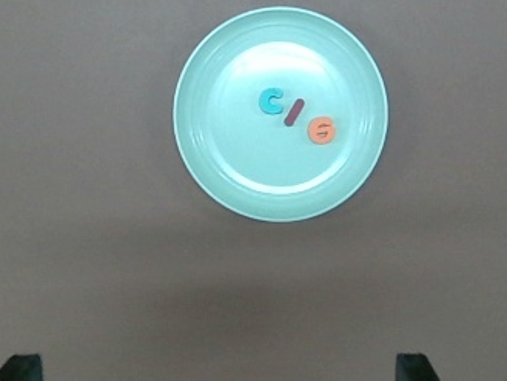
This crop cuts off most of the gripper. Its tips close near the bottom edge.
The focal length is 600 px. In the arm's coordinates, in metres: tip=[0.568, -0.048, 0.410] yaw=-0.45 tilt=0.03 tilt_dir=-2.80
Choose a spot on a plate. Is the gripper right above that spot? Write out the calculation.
Plate: at (279, 110)
Going straight down, the gripper lands at: (256, 161)
Error right in the picture ≈ 0.023 m
Error up in the picture ≈ 0.048 m
Picture right, in the arm's axes = (cos(yaw), sin(yaw)) = (cos(-0.45), sin(-0.45)) = (0.900, -0.435)
Picture up, in the arm's axes = (-sin(yaw), cos(yaw)) = (0.435, 0.900)
Move = error right × picture right + error up × picture up = 0.023 × (0.900, -0.435) + 0.048 × (0.435, 0.900) = (0.042, 0.033) m
Goal = tip + move = (0.568, -0.048) + (0.042, 0.033) = (0.610, -0.015) m
Distance to move = √(0.042² + 0.033²) = 0.053 m
Lined up (within 0.02 m)? 0.053 ≥ 0.02, so no
